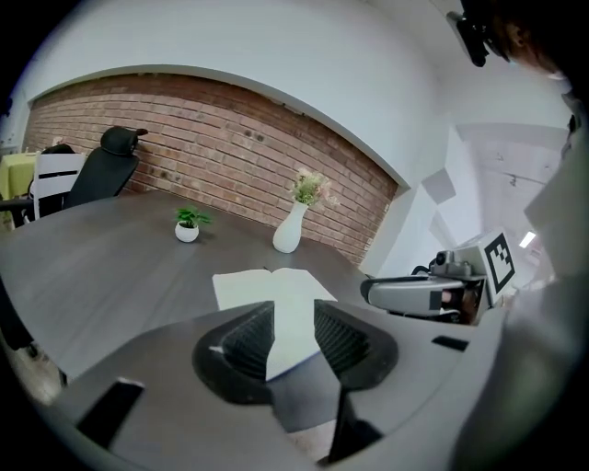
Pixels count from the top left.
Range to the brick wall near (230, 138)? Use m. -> The brick wall near (230, 138) has a depth from the camera of 0.615 metres.
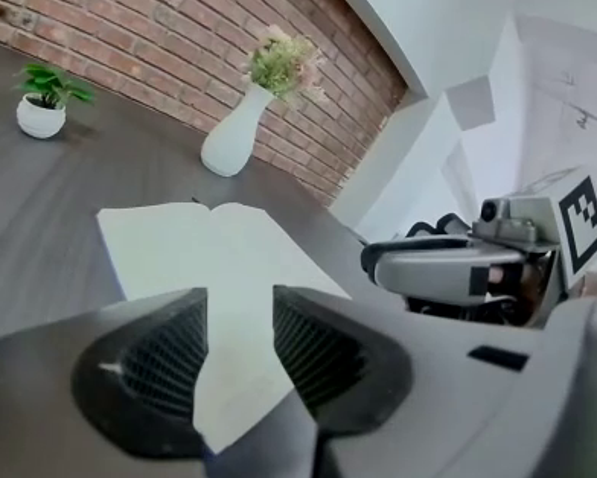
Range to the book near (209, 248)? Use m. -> The book near (209, 248) has a depth from the camera of 0.246 metres.
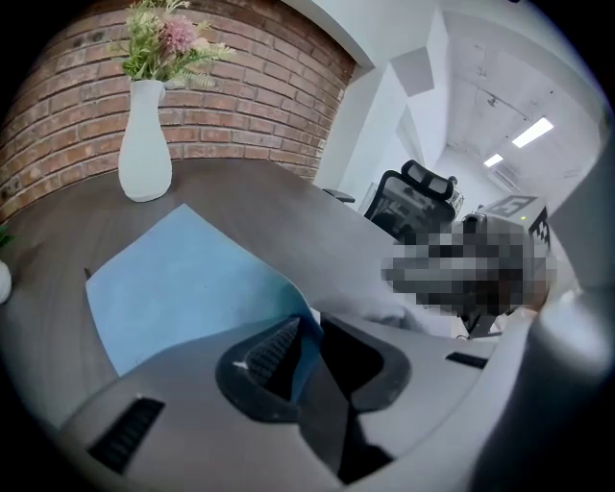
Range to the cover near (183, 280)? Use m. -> The cover near (183, 280) has a depth from the camera of 0.123 metres.
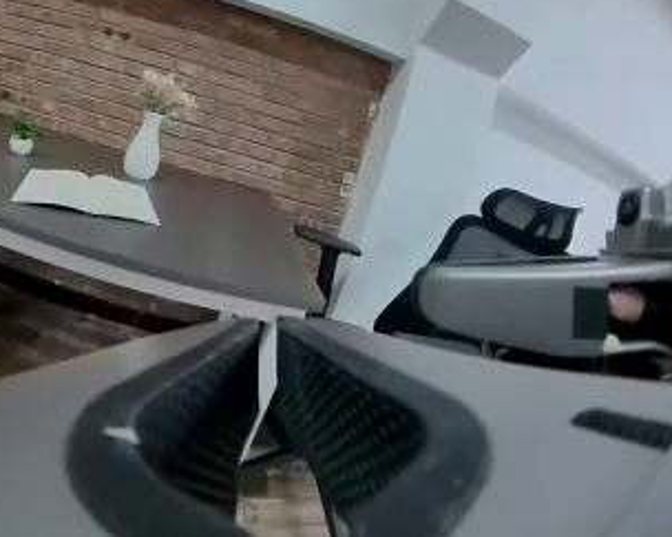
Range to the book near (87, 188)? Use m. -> The book near (87, 188) has a depth from the camera of 0.606 metres.
